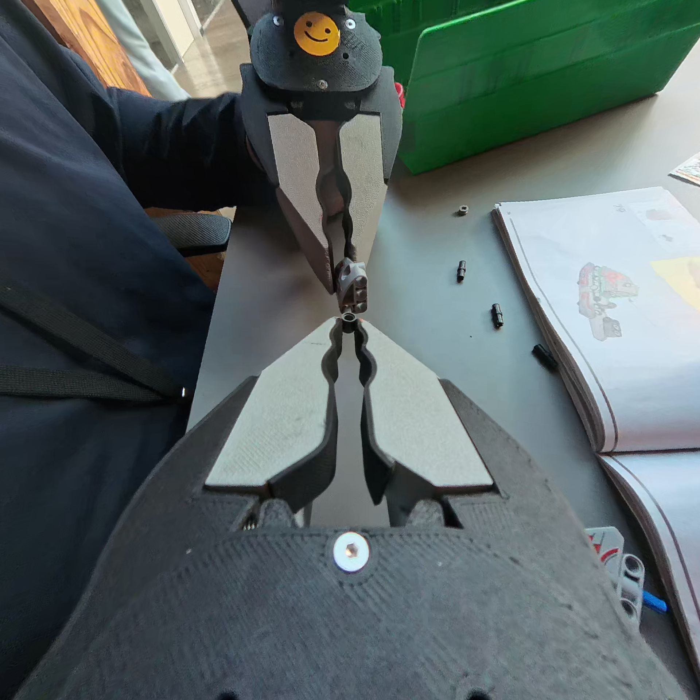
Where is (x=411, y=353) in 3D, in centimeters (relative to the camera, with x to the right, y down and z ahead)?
(4.1, 0.2, 19.4)

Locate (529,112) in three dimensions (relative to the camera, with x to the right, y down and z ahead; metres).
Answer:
(0.161, -0.214, 0.265)

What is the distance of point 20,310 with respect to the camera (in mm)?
147

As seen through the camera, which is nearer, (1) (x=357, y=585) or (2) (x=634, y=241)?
(1) (x=357, y=585)

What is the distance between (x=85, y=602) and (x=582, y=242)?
0.956ft

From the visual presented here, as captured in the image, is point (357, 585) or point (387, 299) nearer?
point (357, 585)

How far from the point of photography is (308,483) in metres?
0.069

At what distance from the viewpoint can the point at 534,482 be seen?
0.065 metres

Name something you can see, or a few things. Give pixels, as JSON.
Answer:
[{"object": "short grey pin", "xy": [347, 317]}]

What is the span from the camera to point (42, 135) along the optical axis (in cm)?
18.2

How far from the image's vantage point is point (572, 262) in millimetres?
202

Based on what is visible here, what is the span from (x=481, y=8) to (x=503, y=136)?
20.7 centimetres

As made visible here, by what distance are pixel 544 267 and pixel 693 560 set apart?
16.5 cm

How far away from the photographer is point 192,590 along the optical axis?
0.148ft

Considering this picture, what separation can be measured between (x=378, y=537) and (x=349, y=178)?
0.173 m

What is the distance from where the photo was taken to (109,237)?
0.656ft

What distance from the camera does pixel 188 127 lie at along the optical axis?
0.891ft

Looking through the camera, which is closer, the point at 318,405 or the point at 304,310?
the point at 318,405
